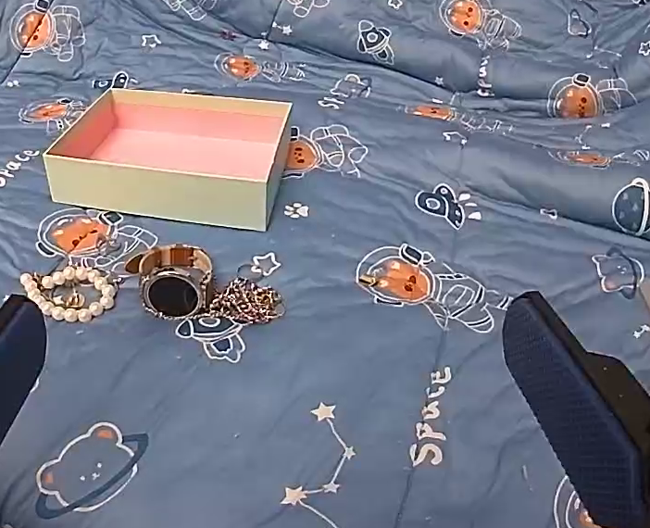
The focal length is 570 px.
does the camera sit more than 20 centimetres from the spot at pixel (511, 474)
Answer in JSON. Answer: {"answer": true}
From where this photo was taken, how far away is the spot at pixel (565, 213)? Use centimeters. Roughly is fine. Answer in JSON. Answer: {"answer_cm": 50}
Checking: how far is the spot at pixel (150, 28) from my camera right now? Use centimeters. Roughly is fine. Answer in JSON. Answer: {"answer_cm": 72}
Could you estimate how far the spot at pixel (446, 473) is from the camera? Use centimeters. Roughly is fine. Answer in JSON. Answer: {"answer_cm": 30}
